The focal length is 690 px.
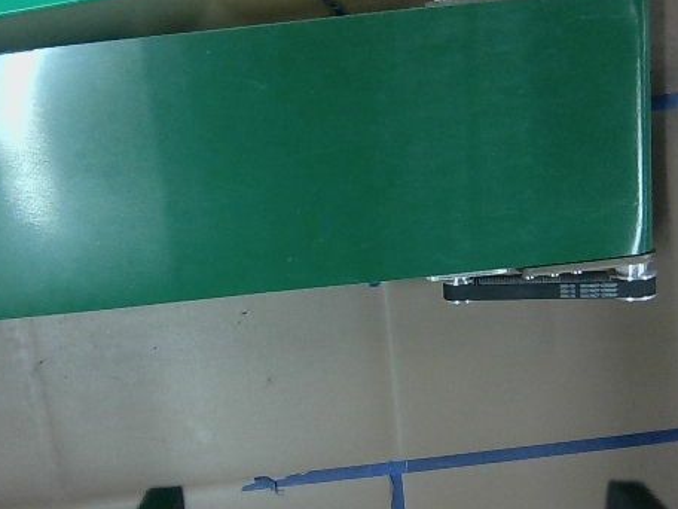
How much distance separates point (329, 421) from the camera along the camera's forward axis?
0.494 meters

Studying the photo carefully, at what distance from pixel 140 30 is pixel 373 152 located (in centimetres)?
17.5

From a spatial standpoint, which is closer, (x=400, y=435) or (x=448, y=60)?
(x=448, y=60)

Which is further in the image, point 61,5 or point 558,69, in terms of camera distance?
point 61,5

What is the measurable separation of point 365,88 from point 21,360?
1.002 ft

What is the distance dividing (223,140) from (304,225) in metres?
0.065

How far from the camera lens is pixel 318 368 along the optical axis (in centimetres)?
48.5

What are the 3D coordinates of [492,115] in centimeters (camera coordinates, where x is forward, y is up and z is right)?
(37.9, 7.7, 8.5)

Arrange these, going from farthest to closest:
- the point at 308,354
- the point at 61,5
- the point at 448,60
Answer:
1. the point at 308,354
2. the point at 61,5
3. the point at 448,60

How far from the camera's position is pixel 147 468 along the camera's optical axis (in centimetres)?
50.0

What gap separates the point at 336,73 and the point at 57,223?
0.177 m

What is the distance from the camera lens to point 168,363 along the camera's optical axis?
0.482 metres

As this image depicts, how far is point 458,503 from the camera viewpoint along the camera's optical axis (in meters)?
0.510

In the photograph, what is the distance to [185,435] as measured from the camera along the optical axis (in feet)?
1.623

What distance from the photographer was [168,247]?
1.285 ft

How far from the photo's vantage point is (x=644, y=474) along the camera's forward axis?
1.665 ft

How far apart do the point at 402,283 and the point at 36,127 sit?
246 millimetres

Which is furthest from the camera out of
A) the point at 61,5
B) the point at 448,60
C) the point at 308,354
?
the point at 308,354

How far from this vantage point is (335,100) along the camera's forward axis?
376mm

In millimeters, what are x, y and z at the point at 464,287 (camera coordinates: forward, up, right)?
(428, -21, 78)

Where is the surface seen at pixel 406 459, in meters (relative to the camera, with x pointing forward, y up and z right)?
(0.501, -0.149, 0.049)

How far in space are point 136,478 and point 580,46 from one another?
413mm

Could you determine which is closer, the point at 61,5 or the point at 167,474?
the point at 61,5
